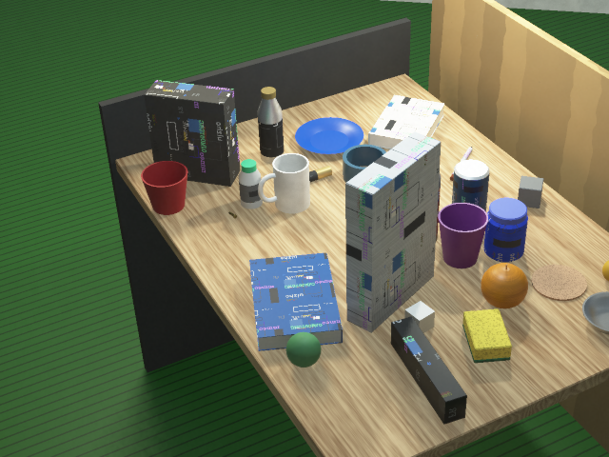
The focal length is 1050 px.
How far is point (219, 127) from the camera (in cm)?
205.4
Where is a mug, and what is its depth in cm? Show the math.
Pixel: (288, 184)
Opposite edges: (284, 154), (284, 211)
Apparent size = 211 − 154 = 57 px
Physical size ≈ 11.2 cm
Distance = focal length × physical size / apparent size = 1050 × 11.2 / 57 = 206.3 cm
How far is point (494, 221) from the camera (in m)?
1.874
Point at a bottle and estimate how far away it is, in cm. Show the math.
Pixel: (249, 185)
Opposite edges: (248, 159), (251, 208)
Apparent size = √((251 − 248)² + (208 − 159)²) = 49 px
Physical size ≈ 10.1 cm
Distance = focal length × physical size / apparent size = 1050 × 10.1 / 49 = 216.4 cm
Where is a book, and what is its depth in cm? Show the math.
Pixel: (294, 300)
Opposite edges: (254, 305), (335, 297)
Apparent size = √((335 − 254)² + (305 − 297)²) = 81 px
Physical size ≈ 13.9 cm
Distance = focal length × physical size / apparent size = 1050 × 13.9 / 81 = 180.2 cm
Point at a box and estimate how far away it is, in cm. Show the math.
Pixel: (194, 129)
Opposite edges: (188, 84), (196, 181)
Apparent size = √((196 − 188)² + (181 − 84)²) = 97 px
Physical size ≈ 20.3 cm
Distance = focal length × physical size / apparent size = 1050 × 20.3 / 97 = 219.7 cm
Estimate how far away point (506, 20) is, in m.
2.198
